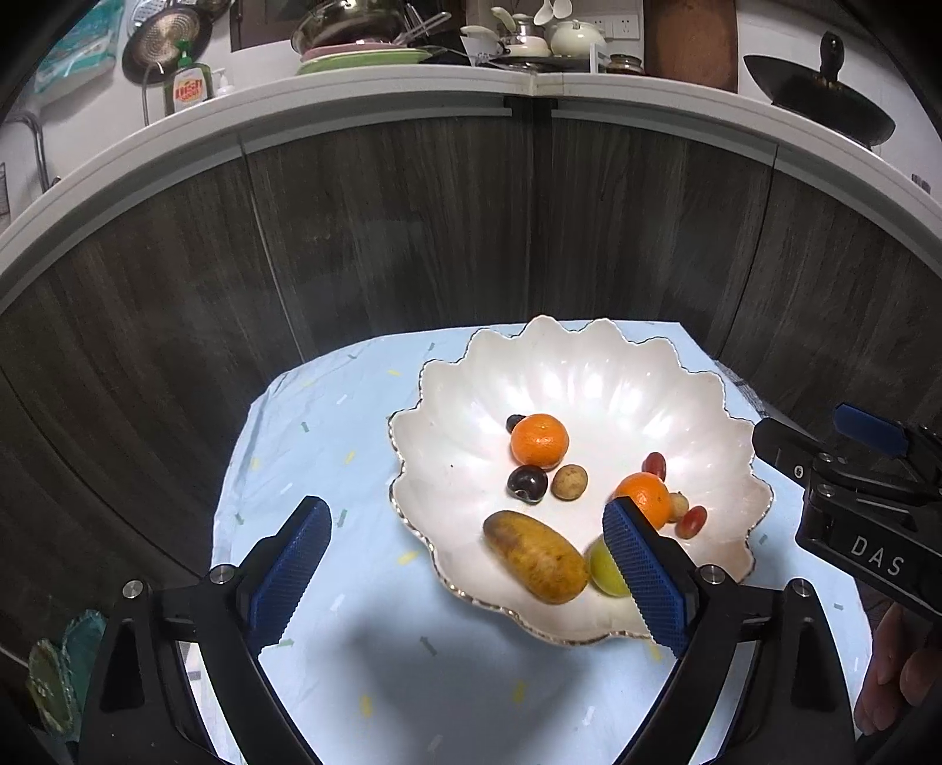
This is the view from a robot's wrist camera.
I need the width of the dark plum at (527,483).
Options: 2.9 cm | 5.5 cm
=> 2.9 cm
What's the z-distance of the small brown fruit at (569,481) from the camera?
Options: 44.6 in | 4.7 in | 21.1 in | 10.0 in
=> 10.0 in
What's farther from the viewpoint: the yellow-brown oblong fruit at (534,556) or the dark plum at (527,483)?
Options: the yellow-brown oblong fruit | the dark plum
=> the dark plum
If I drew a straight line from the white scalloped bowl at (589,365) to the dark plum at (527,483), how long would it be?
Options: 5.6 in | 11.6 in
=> 5.6 in
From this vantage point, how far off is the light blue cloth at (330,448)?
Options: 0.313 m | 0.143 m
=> 0.313 m
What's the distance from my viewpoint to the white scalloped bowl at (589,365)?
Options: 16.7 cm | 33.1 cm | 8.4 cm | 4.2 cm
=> 33.1 cm
